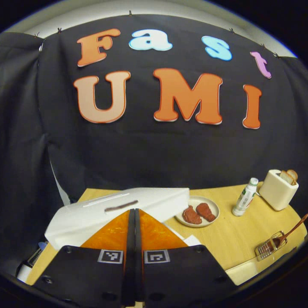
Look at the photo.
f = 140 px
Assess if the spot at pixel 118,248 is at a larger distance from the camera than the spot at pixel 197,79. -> Nope.
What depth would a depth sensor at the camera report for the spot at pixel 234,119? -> That's 60.0 centimeters.
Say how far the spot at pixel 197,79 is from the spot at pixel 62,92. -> Estimated: 70.7 centimeters.
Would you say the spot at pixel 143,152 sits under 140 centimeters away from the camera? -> Yep.
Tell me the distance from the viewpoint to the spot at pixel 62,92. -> It's 55.4 centimeters away.
